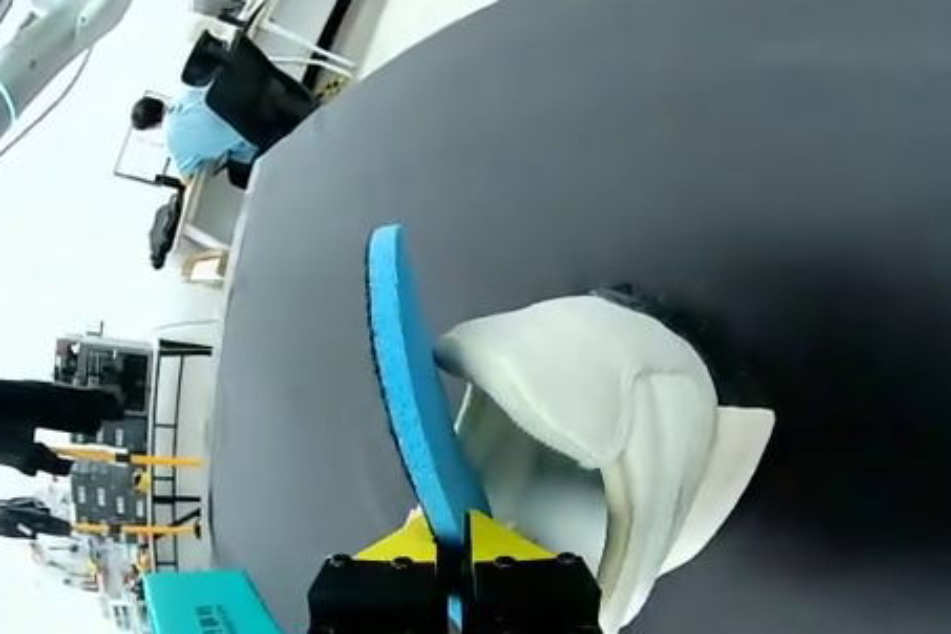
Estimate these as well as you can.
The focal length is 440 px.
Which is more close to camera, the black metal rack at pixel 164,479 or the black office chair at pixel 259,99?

black office chair

